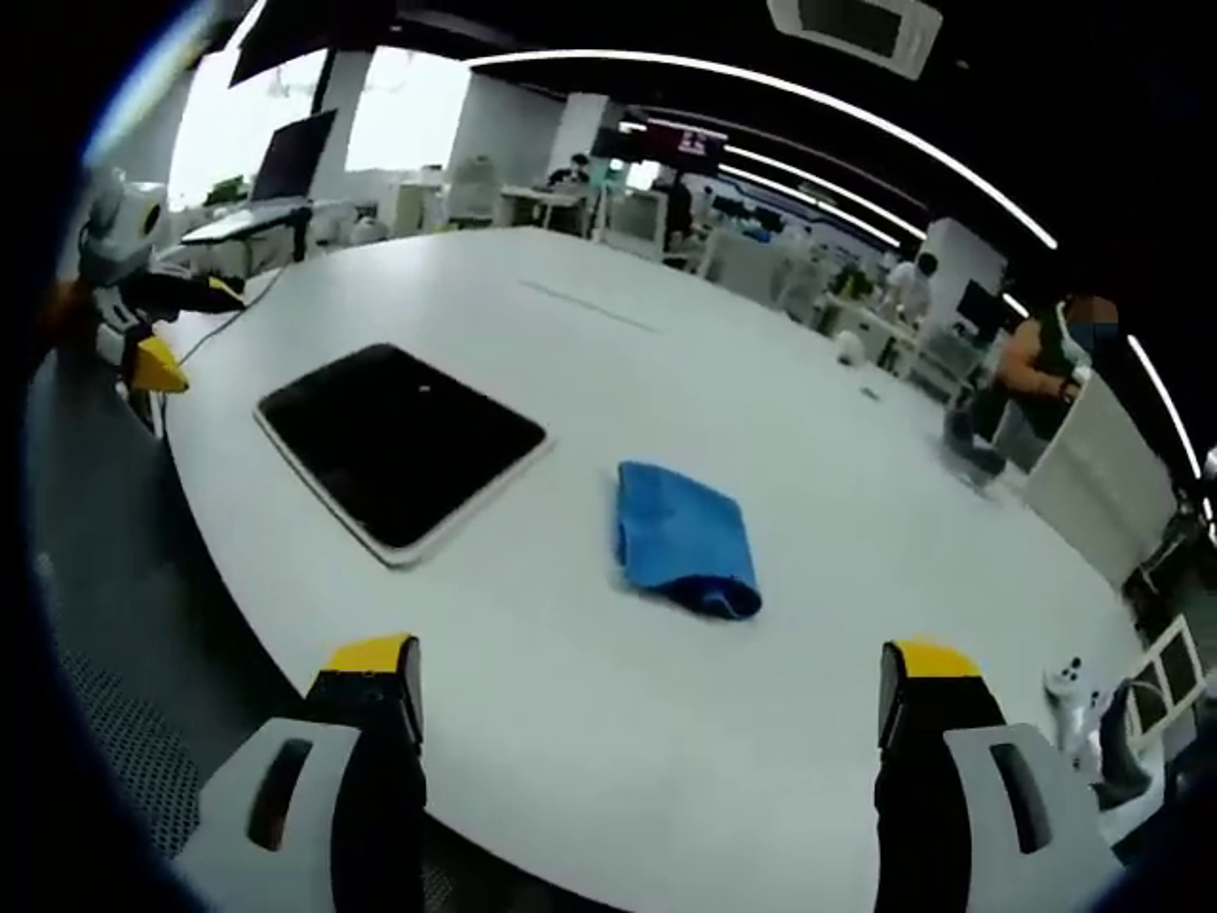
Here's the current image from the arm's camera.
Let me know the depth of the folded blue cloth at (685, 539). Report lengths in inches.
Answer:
It's 9.4 in away.
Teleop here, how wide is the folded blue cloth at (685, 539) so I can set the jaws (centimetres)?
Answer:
It measures about 9.1 cm.
